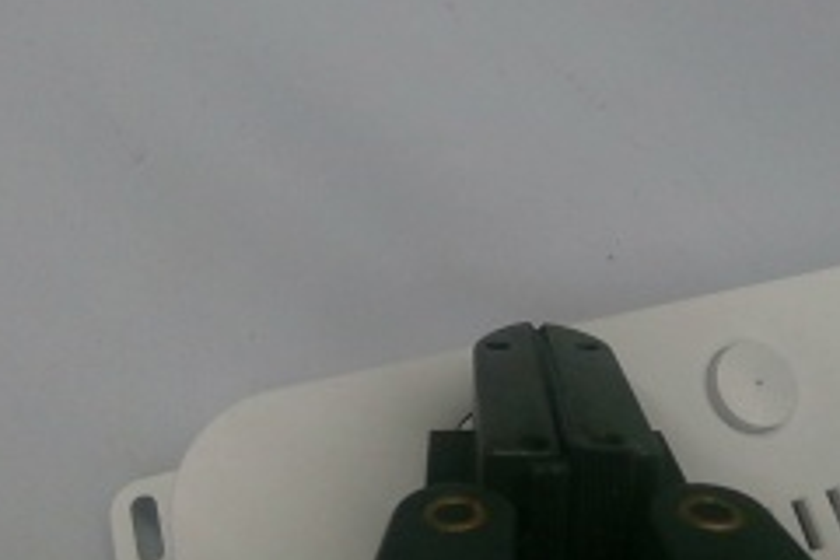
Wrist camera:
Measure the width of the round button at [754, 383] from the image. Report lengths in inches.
0.6 inches
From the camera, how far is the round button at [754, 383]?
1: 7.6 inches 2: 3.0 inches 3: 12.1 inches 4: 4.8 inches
4: 4.8 inches
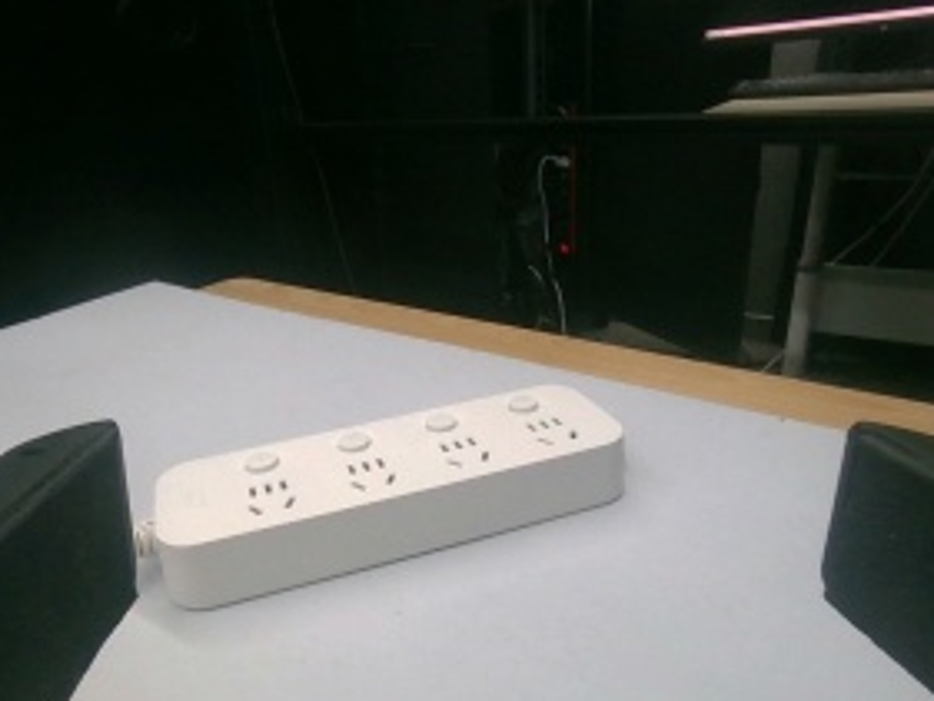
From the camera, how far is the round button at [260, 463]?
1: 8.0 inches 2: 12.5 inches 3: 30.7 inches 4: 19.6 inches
2: 12.5 inches
